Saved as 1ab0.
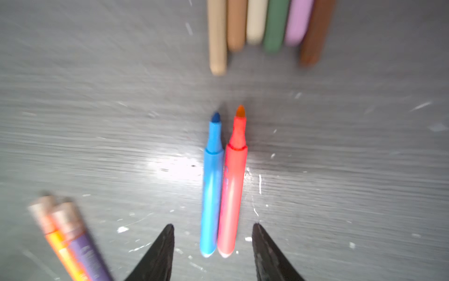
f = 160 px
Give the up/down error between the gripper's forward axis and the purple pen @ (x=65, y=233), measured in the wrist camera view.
6.7 cm down
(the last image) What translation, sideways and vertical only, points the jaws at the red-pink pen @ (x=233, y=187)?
1.4 cm right, 0.9 cm up
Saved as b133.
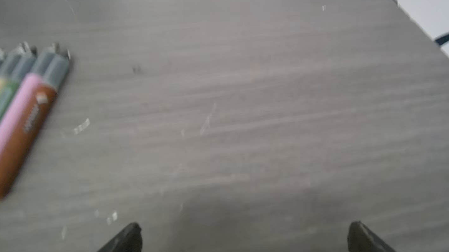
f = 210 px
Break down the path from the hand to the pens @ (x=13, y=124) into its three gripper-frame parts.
15.8 cm left, 1.6 cm up, 6.5 cm forward
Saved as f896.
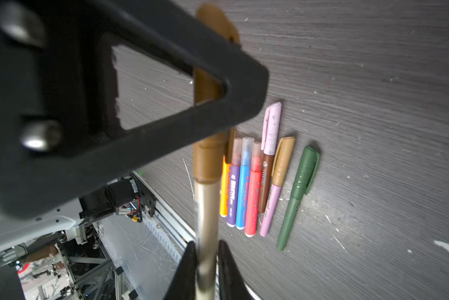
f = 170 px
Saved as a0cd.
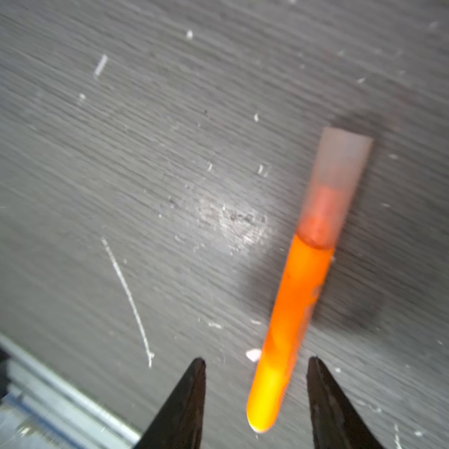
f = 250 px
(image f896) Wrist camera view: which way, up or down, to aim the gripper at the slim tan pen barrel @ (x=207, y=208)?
Up
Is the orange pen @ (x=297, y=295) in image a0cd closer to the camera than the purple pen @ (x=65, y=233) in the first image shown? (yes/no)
Yes
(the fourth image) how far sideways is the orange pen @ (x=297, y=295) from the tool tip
1.5 cm right
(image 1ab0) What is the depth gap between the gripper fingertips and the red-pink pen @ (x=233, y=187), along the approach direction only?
2.5 cm
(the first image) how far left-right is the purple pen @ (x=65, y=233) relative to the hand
15.6 cm left
